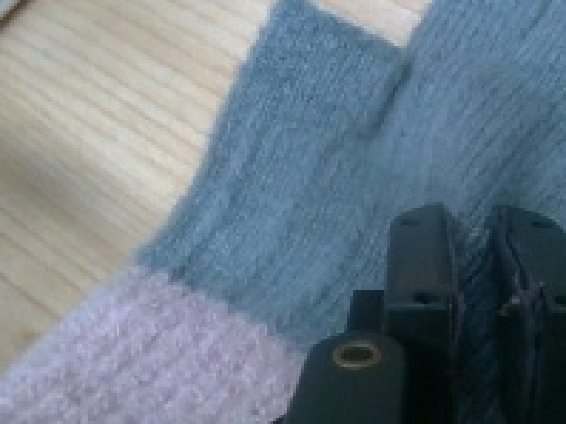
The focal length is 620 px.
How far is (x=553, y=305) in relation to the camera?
0.222ft

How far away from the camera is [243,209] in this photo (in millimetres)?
125

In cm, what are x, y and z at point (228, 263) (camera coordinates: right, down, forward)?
(-0.9, 0.9, 11.7)

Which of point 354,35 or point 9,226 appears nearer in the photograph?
point 354,35

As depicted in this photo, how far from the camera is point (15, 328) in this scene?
0.512ft

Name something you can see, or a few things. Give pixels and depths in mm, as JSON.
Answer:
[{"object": "top glove", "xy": [547, 78], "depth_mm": 110}]

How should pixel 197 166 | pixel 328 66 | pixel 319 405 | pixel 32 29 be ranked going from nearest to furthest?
pixel 319 405
pixel 328 66
pixel 197 166
pixel 32 29

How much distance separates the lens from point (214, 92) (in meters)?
0.165

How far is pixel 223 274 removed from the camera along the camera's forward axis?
0.379 feet

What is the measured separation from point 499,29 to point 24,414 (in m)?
0.111

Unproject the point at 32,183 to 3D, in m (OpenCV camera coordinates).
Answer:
(-0.062, -0.007, 0.172)

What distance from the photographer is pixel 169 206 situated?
6.12 inches

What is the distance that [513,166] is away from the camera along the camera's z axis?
0.101m

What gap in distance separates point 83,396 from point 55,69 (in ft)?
0.354

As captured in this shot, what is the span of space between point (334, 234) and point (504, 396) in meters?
0.041

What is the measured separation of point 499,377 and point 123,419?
0.200 feet

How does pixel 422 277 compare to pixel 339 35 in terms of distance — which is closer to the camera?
pixel 422 277

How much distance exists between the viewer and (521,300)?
0.244 ft
